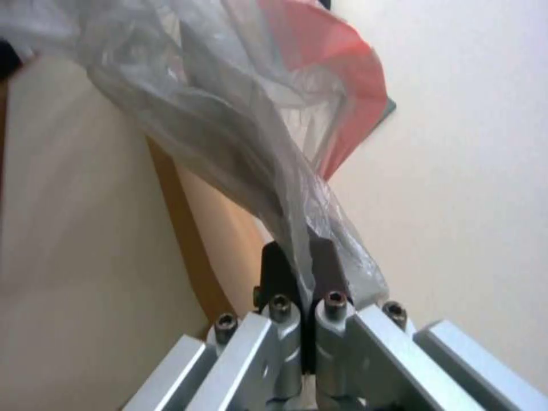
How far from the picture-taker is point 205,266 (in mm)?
154

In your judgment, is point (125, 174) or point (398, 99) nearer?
point (125, 174)

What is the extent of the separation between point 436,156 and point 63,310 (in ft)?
1.803

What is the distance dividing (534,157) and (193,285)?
557 mm

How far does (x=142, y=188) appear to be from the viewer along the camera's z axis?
192 millimetres

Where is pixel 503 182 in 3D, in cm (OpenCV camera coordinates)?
(37.2, -3.0, 44.5)

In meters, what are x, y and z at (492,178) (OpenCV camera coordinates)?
(0.360, -0.035, 0.453)

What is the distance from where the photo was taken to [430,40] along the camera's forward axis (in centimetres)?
59.2

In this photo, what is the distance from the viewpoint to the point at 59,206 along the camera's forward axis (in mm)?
222

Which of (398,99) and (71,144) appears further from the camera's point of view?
(398,99)

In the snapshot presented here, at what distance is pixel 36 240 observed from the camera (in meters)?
0.218

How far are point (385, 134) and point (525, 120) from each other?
0.225 metres

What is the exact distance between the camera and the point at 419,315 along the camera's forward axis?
419 mm

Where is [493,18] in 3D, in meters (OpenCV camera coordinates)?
(0.448, -0.289, 0.561)

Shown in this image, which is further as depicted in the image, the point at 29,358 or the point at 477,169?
the point at 477,169

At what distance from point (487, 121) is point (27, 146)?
2.198 ft

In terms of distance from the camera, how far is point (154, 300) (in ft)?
0.519

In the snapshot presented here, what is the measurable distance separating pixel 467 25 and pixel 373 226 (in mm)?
398

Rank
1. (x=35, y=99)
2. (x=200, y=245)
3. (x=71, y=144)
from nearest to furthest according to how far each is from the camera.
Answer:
1. (x=200, y=245)
2. (x=71, y=144)
3. (x=35, y=99)

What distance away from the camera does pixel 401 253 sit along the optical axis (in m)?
0.459

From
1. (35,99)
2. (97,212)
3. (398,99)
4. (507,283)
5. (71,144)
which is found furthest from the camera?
(398,99)

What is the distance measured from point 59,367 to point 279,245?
0.156 meters

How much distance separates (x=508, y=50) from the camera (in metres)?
0.526
